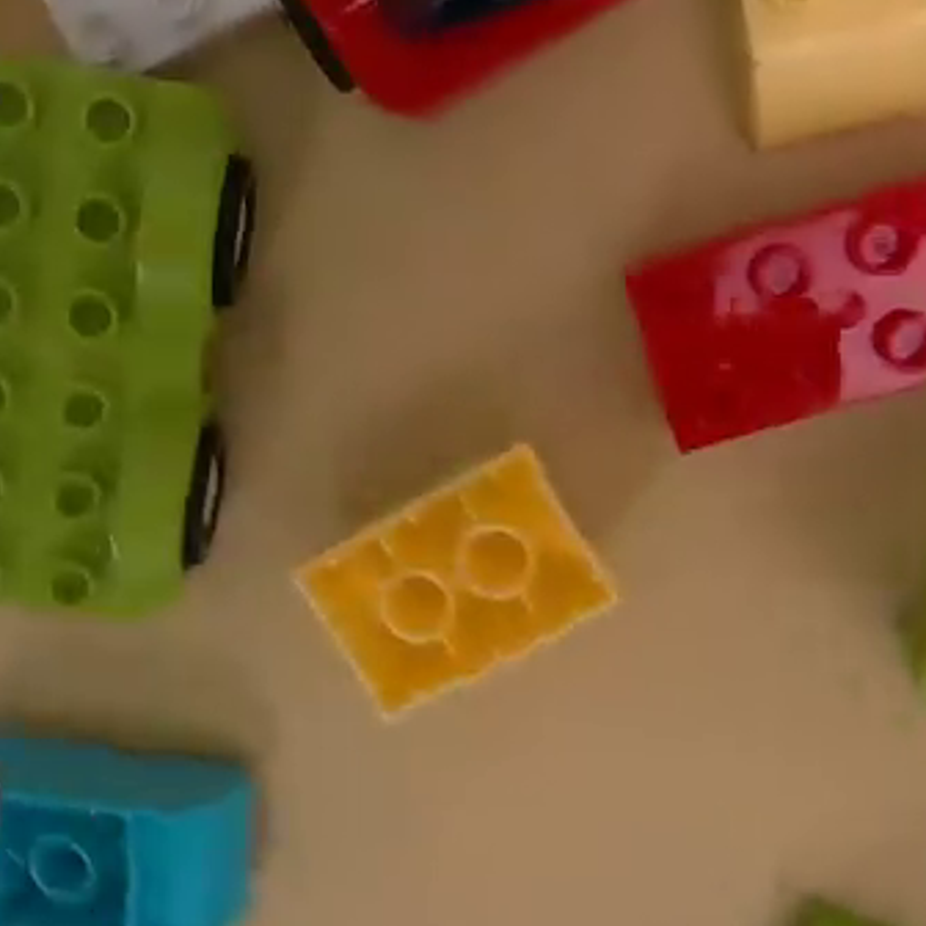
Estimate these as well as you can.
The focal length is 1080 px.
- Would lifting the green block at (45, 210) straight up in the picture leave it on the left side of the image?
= yes
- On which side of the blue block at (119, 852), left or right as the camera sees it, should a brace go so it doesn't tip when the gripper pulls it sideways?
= right
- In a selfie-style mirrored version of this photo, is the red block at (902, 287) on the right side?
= no
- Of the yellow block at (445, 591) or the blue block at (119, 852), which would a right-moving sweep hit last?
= the yellow block
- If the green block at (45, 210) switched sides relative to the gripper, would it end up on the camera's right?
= yes
